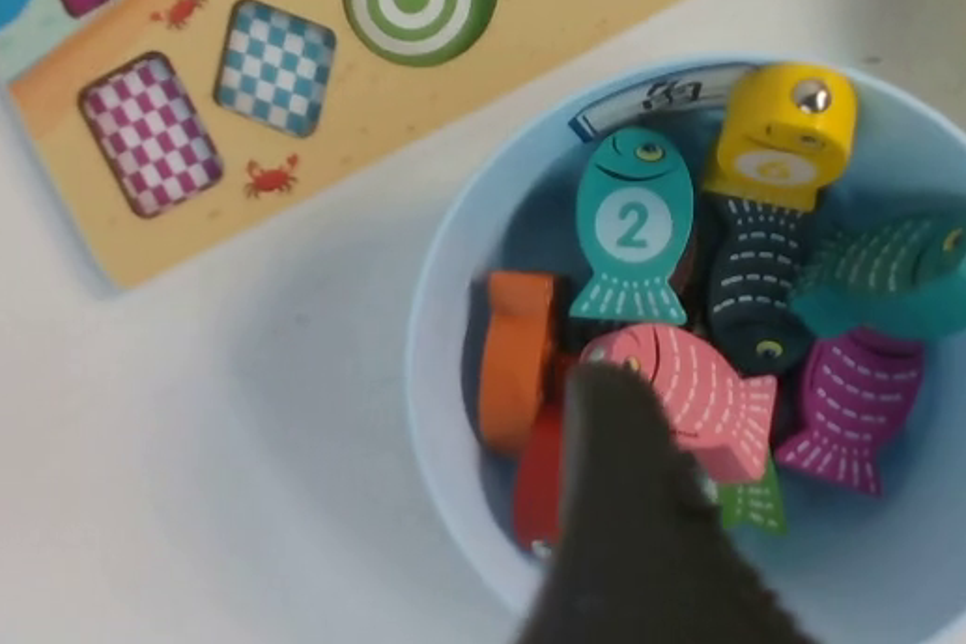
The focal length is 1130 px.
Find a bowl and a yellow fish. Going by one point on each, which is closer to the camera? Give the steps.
Bowl: pixel (438, 312), depth ≈ 22.5 cm
Yellow fish: pixel (783, 126), depth ≈ 20.5 cm
Depths: 20.5 < 22.5
Answer: yellow fish
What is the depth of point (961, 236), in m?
0.209
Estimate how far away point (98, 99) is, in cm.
27.1
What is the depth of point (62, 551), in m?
0.276
